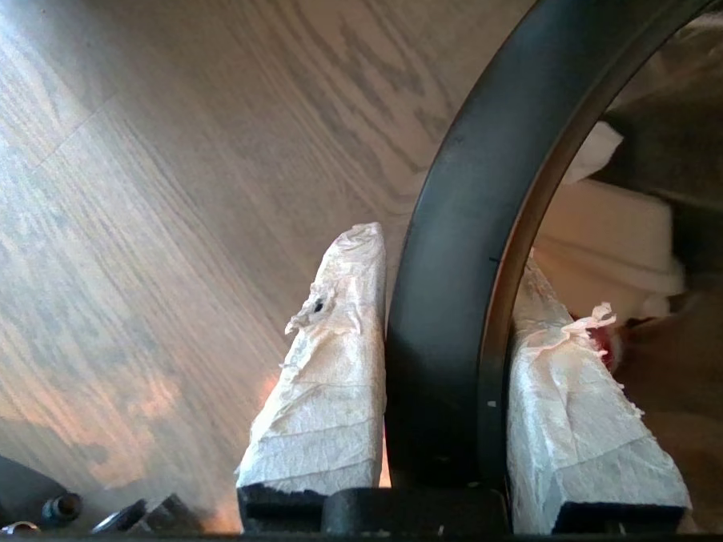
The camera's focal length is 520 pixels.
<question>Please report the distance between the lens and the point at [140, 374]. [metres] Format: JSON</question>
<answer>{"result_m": 0.553}</answer>
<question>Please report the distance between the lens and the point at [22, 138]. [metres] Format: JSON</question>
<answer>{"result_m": 0.560}</answer>
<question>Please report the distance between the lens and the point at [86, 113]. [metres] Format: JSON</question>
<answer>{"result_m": 0.545}</answer>
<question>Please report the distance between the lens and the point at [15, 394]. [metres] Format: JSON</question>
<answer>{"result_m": 0.582}</answer>
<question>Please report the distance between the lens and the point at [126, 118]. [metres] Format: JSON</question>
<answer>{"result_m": 0.537}</answer>
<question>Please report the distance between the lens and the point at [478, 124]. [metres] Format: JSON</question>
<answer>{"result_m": 0.104}</answer>
